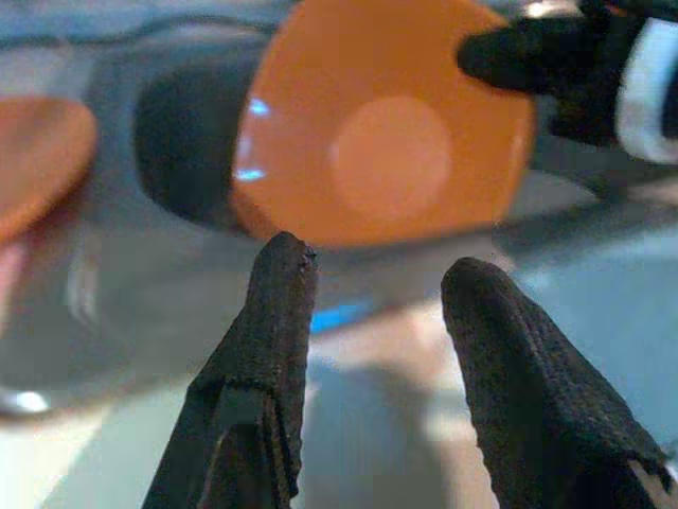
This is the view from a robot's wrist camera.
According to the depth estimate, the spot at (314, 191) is 339 mm from the camera.
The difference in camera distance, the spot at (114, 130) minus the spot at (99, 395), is 164 mm.
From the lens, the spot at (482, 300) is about 85 mm away.
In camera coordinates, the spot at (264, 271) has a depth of 87 mm.
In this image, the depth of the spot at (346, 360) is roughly 128 mm.
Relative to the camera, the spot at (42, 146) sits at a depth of 223 mm.
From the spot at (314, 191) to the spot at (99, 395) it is 244 mm.
